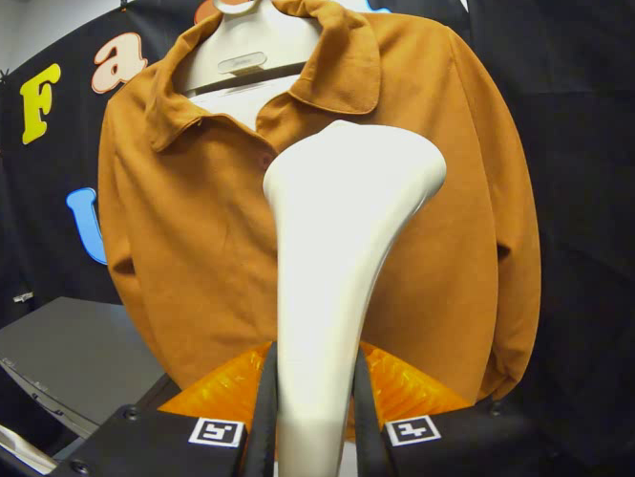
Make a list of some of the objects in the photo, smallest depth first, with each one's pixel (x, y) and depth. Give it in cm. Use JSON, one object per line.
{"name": "yellow letter", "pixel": [119, 59], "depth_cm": 76.0}
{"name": "blue letter", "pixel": [81, 201], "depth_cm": 85.5}

